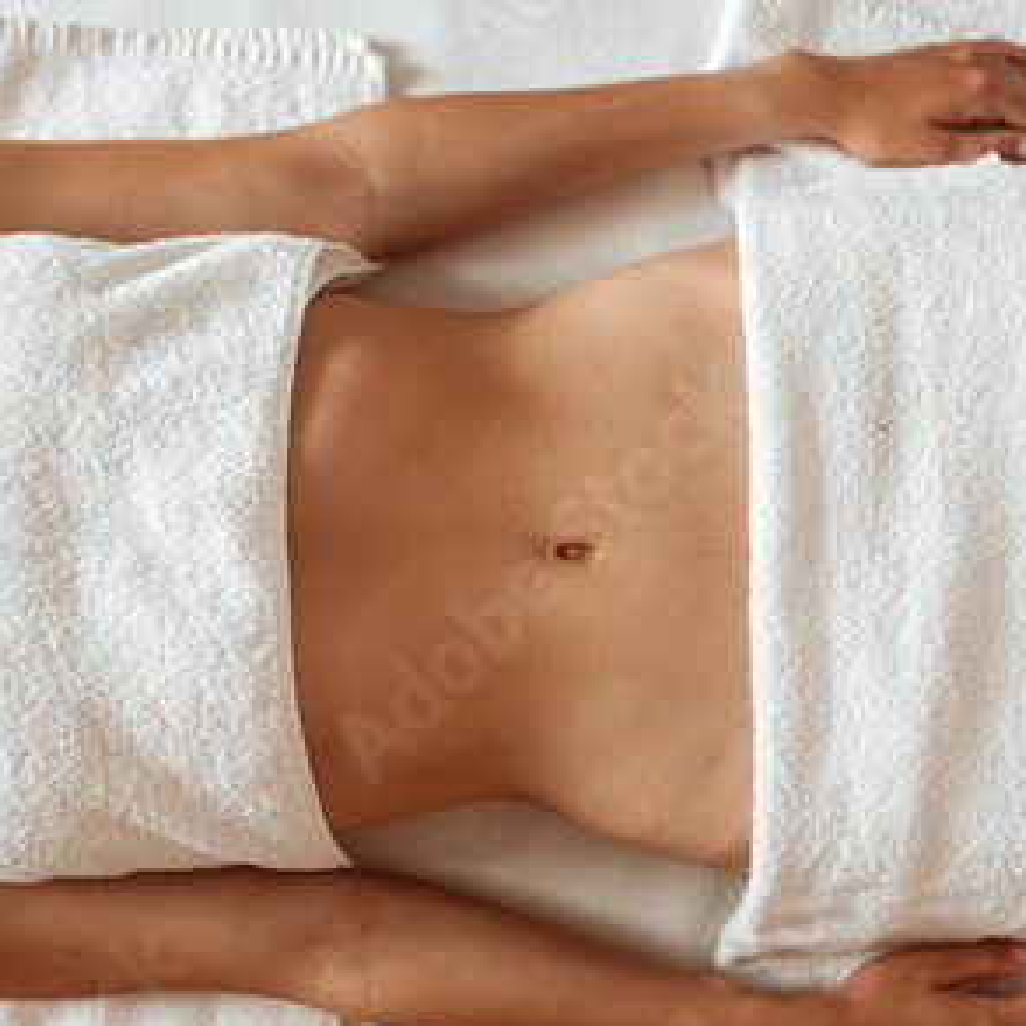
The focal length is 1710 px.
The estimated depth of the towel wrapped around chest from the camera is 0.855m.
